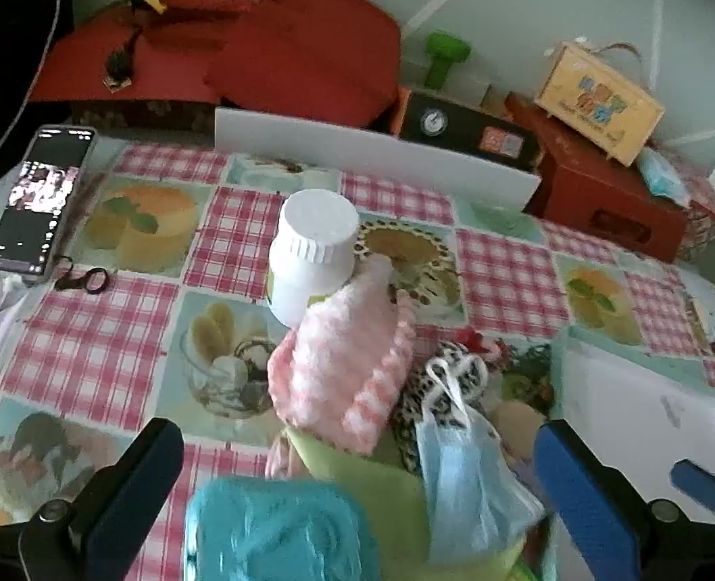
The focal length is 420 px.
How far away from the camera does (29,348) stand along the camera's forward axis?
239 millimetres

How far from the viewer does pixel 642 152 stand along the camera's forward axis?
59.2 cm

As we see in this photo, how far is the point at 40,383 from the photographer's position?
0.748 feet

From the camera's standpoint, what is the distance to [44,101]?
39.7 cm

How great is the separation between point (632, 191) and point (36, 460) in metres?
0.779

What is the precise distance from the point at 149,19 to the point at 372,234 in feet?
1.478

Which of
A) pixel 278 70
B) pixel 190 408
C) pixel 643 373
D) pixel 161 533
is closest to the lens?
pixel 161 533

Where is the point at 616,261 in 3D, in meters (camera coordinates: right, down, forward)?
(0.338, -0.041, 0.467)

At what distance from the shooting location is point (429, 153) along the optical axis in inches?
18.00

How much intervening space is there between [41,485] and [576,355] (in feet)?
1.467

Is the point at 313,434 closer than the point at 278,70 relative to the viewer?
Yes

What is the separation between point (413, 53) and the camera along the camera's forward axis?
0.634m

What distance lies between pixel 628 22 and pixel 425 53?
398 millimetres

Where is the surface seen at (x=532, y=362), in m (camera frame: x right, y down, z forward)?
(0.155, 0.063, 0.341)

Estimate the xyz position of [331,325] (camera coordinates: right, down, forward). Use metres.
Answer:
(-0.016, 0.022, 0.256)

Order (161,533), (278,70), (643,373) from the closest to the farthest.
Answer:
(161,533) < (643,373) < (278,70)

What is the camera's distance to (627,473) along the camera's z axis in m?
0.284

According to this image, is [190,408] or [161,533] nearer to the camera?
[161,533]

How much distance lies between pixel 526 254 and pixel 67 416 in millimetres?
449

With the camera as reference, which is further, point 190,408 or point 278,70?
point 278,70

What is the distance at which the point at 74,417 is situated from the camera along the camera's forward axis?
22.5cm

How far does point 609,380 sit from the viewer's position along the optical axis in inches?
13.52

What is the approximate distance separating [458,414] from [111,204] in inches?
13.66
